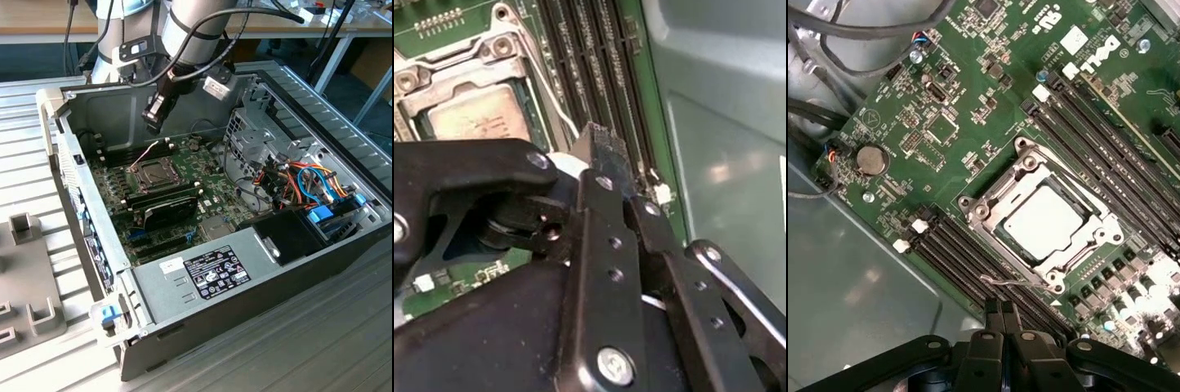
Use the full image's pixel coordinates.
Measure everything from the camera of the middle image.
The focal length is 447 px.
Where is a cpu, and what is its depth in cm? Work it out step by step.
Pixel: (473, 113)
Edge pixels: (429, 111), (522, 111)
Apparent size = 522 − 429 = 93 px
Physical size ≈ 4.4 cm
Depth = focal length × physical size ÷ apparent size = 447 × 4.4 ÷ 93 = 21.1 cm
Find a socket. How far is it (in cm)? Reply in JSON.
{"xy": [401, 76], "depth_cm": 20.3}
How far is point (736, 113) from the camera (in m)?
0.162
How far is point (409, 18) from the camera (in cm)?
19.8
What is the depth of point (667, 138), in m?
0.245
